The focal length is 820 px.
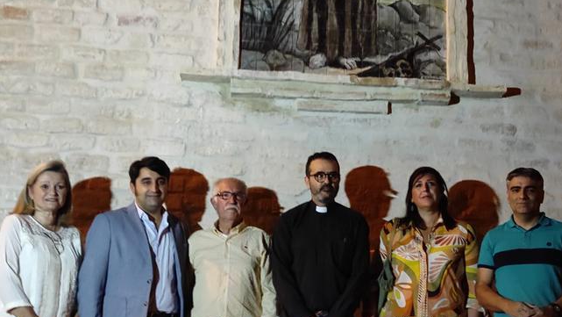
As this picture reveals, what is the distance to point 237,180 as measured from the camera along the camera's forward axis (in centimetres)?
412

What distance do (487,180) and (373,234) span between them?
0.79 meters

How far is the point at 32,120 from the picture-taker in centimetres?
490

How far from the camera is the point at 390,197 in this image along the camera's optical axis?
485cm

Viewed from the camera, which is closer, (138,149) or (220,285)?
(220,285)

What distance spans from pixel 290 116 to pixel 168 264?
1.41m

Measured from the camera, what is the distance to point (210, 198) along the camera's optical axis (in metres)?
4.74

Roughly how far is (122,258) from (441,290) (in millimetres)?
1492

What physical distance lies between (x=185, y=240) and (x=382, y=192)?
1.34 meters

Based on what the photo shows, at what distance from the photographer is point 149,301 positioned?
3.80 meters

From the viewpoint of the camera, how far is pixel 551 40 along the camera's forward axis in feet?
16.9

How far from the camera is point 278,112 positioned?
4.97 meters

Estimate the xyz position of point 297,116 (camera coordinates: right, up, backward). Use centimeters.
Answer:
(10, 26, -497)

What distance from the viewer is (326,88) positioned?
490cm

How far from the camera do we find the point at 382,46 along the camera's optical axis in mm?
5090

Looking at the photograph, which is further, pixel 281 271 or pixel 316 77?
pixel 316 77

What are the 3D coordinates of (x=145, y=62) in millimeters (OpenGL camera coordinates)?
(-818, 578, -5017)

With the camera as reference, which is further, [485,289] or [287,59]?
[287,59]

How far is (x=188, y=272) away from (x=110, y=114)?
131cm

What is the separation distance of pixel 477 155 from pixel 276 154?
1.23 metres

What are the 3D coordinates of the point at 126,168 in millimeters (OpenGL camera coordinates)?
(-896, -57, -4847)
